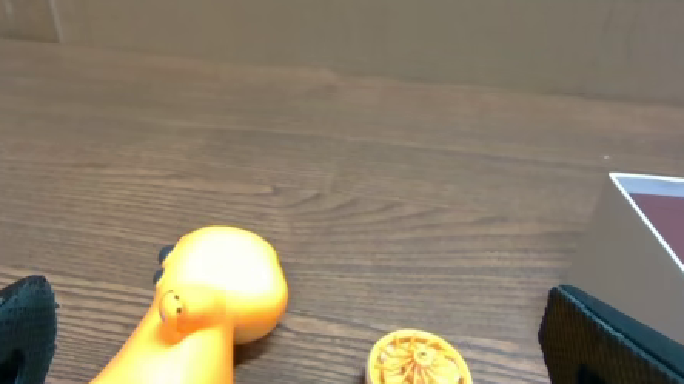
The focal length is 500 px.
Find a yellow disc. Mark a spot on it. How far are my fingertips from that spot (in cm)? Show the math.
Where the fingertips would meet: at (298, 302), depth ≈ 9.5 cm
Yellow disc: at (415, 367), depth ≈ 24.6 cm
Forward = object depth - fingertip depth = 24.6 - 9.5 = 15.1 cm
Right of the fingertips ≈ 5.6 cm
Down from the fingertips ≈ 8.6 cm
Distance = sqrt(forward^2 + right^2 + down^2) = sqrt(15.1^2 + 5.6^2 + 8.6^2) = 18.3 cm
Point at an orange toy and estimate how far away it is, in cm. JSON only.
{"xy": [219, 298], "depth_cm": 23.2}
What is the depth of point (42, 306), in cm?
9.0
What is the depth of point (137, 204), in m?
0.38
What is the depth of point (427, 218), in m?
0.38
